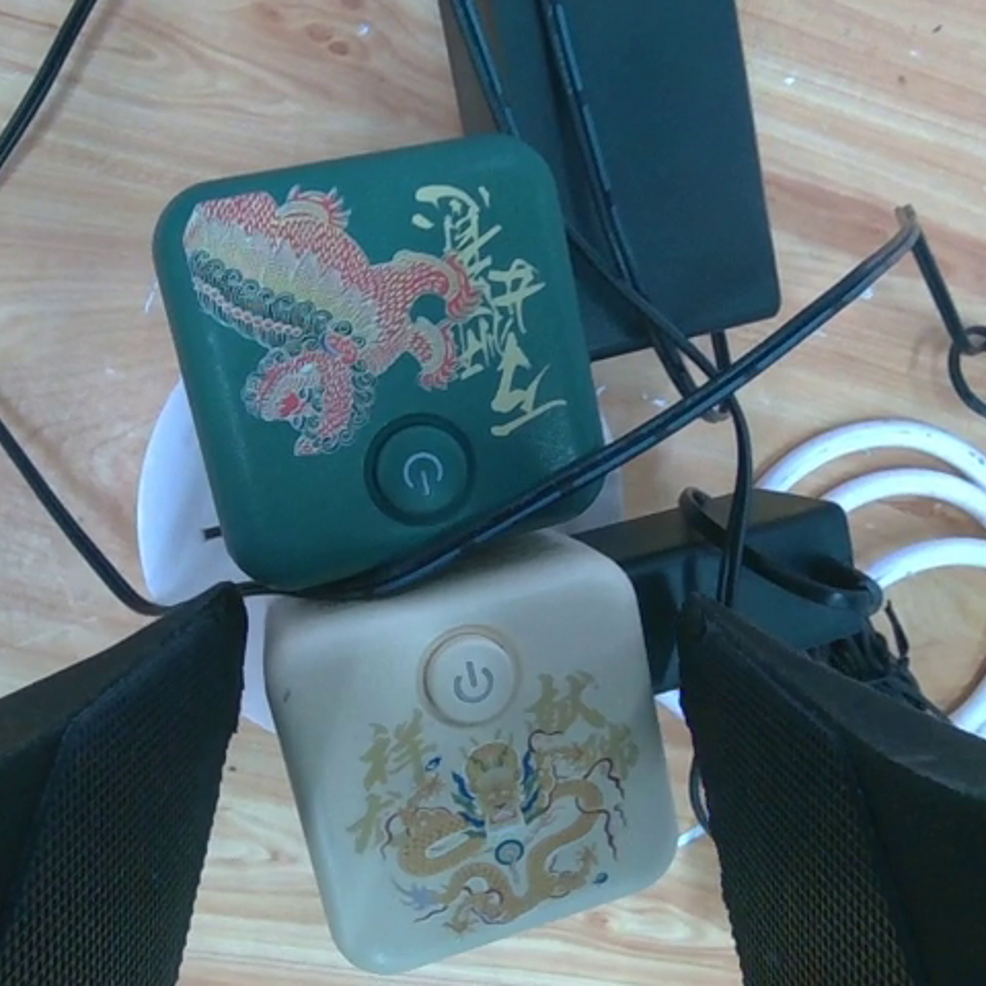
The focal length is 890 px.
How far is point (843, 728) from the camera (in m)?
0.09
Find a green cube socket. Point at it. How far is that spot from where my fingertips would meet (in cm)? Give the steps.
Where the fingertips would meet: at (455, 612), depth ≈ 14.9 cm
Green cube socket: at (368, 288), depth ≈ 11.9 cm
Ahead = object depth - fingertip depth = 11.9 - 14.9 = -3.0 cm
Right of the fingertips ≈ -1.1 cm
Down from the fingertips ≈ -4.7 cm
Distance = √(ahead² + right² + down²) = √((-3.0)² + (-1.1)² + (-4.7)²) = 5.7 cm
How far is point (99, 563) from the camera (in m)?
0.20
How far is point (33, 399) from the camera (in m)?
0.19
